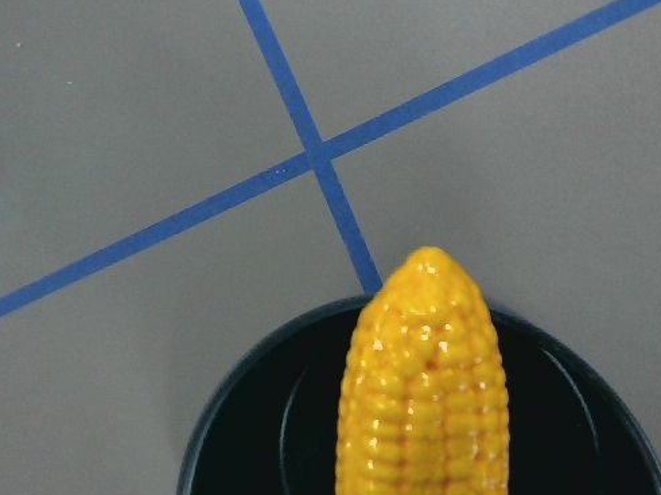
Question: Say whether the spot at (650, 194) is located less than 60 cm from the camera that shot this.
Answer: yes

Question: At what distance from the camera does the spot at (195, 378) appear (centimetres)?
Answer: Roughly 32.7 cm.

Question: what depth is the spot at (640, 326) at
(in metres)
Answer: Around 0.273 m.

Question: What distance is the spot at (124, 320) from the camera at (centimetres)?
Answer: 33.8 cm.

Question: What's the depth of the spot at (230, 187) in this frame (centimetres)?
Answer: Around 32.2 cm.

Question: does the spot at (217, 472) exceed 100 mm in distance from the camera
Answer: yes

